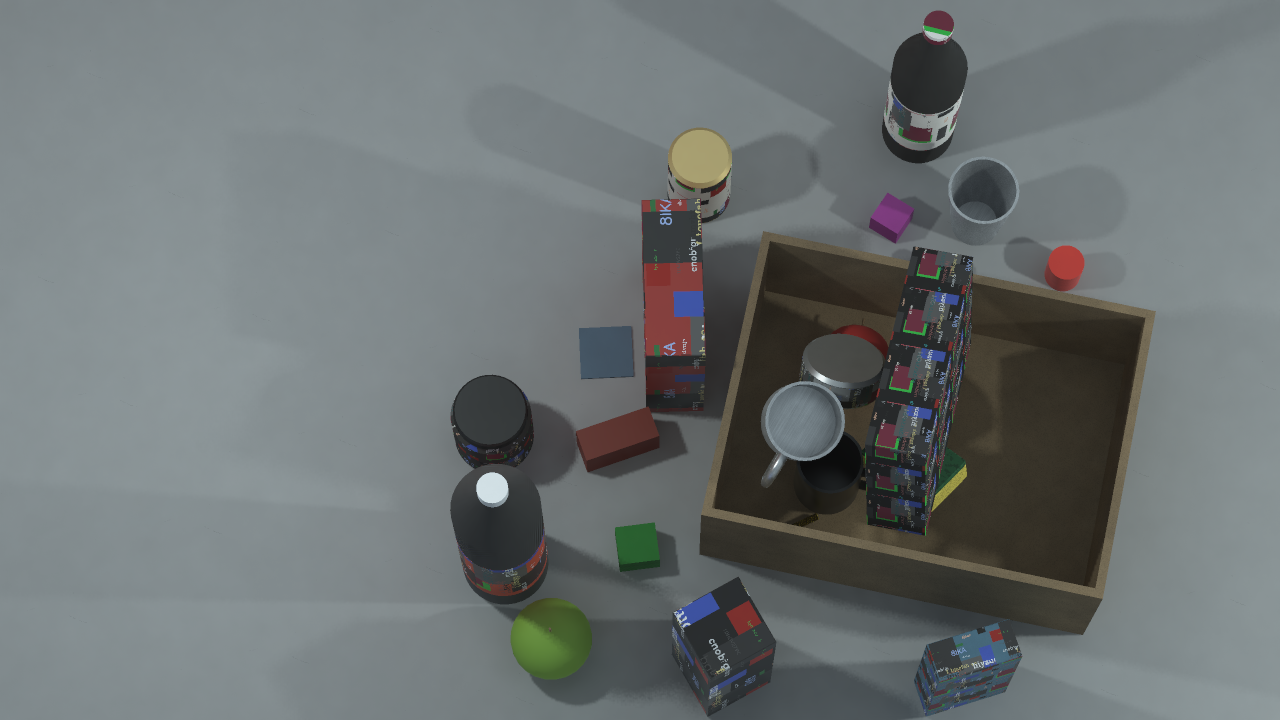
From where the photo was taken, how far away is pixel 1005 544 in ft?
12.048

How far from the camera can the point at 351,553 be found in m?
3.676

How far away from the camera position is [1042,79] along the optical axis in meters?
3.818

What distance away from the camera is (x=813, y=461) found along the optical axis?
369.4 cm

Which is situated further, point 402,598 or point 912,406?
point 402,598

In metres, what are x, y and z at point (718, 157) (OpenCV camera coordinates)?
(0.080, -0.208, 3.666)

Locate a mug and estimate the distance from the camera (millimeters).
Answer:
[800,425], 3580 millimeters

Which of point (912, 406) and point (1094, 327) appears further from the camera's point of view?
point (1094, 327)

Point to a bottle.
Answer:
(500, 533)

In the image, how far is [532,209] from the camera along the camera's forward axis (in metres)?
3.780

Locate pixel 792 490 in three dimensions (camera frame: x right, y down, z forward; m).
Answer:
(0.157, 0.135, 3.689)

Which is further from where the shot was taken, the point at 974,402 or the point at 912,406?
the point at 974,402

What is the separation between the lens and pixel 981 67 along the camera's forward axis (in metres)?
3.822

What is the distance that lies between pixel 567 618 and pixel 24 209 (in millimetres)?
741

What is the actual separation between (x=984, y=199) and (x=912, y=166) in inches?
3.38

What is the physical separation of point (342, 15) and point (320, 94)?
3.66 inches

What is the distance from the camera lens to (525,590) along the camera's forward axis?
11.893 ft

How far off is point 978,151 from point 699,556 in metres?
0.532

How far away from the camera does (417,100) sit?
12.516ft
